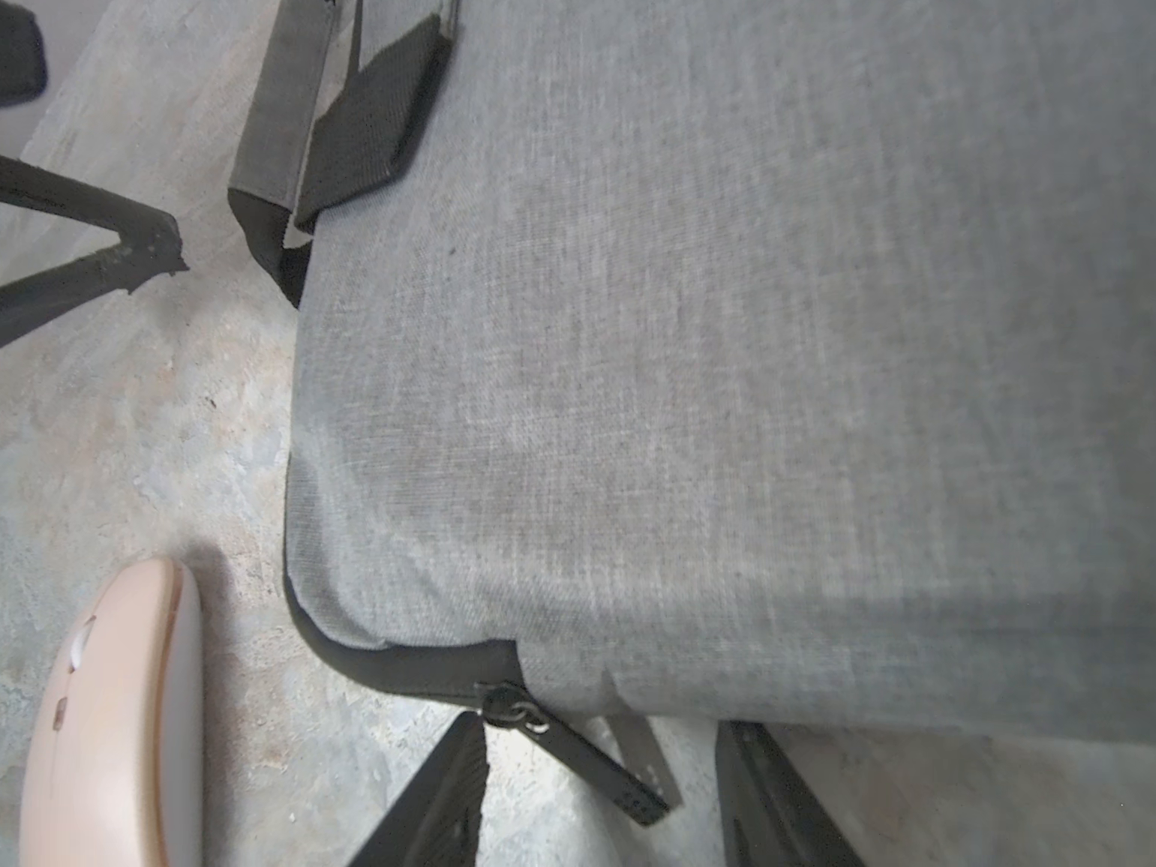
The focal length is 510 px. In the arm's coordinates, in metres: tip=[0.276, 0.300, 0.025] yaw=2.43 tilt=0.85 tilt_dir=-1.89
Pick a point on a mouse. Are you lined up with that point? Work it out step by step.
Mouse: pixel (112, 724)
Going straight down, the gripper lands at: (612, 715)
Error right in the picture ≈ -0.146 m
Error up in the picture ≈ -0.013 m
Picture right, in the arm's axes = (cos(yaw), sin(yaw)) = (cos(2.43), sin(2.43)) = (-0.757, 0.653)
Picture up, in the arm's axes = (-sin(yaw), cos(yaw)) = (-0.653, -0.757)
Move = error right × picture right + error up × picture up = -0.146 × (-0.757, 0.653) + (-0.013) × (-0.653, -0.757) = (0.119, -0.085) m
Target = tip + move = (0.276, 0.300) + (0.119, -0.085) = (0.395, 0.215) m
Distance to move = √(0.119² + (-0.085)²) = 0.146 m
Lined up (within 0.02 m)? 0.146 ≥ 0.02, so no
